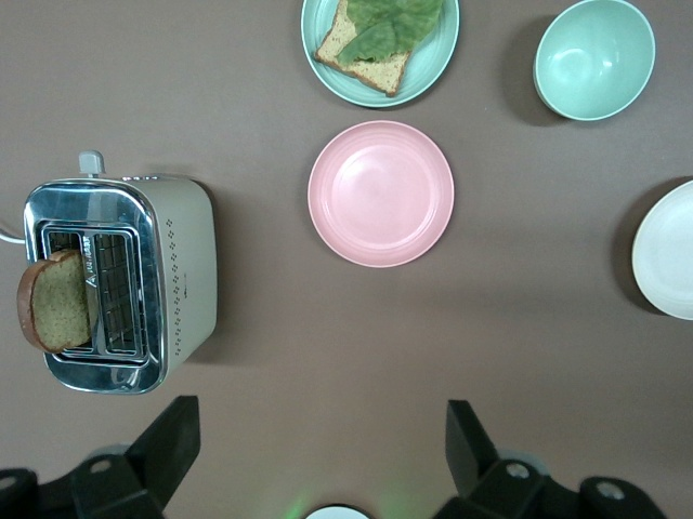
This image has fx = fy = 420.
Question: Guess how far the pink plate @ (380, 194) is from the lens.
Answer: 59.1 centimetres.

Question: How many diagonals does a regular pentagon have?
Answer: A regular pentagon has five diagonals.

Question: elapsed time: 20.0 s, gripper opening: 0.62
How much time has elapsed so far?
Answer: 20.0 s

Question: The pink plate @ (380, 194) from the point at (511, 134), distance?
Answer: 19.2 centimetres.

Question: Find the distance between the point at (376, 233) and the camera.
Answer: 60.2 centimetres.

Question: Tell which is farther away: the point at (603, 471) or the point at (511, 134).
Answer: The point at (603, 471).

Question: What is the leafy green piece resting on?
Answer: A slice of bread

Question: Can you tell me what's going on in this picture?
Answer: A robot's gripper is above a grey-brown surface with a toaster holding bread, several plates, a bowl and an open sandwich with a green leaf.

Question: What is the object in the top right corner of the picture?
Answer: It is a mint-green bowl.

